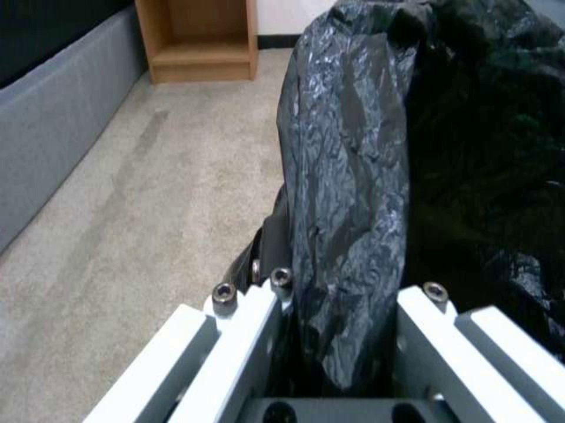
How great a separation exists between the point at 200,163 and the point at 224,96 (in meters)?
0.34

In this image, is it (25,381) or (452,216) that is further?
(25,381)

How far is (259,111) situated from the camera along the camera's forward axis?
3.112 ft

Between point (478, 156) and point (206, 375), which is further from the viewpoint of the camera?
point (478, 156)

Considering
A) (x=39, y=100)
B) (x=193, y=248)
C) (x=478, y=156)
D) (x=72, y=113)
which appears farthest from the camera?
(x=72, y=113)

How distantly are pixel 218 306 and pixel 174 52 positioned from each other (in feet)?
4.03

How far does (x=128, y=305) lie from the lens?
48.3 centimetres

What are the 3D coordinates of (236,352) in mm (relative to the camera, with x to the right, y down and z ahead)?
(-12, 27, 72)

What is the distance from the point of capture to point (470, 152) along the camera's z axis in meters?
0.19

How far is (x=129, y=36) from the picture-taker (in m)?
1.06

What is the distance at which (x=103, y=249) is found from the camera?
1.845ft

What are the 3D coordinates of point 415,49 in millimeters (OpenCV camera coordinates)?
(55, -50, 119)

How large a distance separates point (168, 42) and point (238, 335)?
1.37 m

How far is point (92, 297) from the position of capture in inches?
19.38

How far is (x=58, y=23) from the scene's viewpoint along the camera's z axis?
751 millimetres

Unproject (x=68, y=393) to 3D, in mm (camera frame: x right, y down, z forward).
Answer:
(-296, 190, 393)

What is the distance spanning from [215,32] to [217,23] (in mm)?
29

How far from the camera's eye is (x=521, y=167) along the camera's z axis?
0.18 meters

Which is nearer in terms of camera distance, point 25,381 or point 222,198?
point 25,381

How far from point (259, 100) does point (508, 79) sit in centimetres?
90.1

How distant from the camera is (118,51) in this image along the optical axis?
977 mm

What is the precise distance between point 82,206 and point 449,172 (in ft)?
2.38

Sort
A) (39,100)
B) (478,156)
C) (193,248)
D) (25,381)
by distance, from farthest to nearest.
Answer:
1. (39,100)
2. (193,248)
3. (25,381)
4. (478,156)
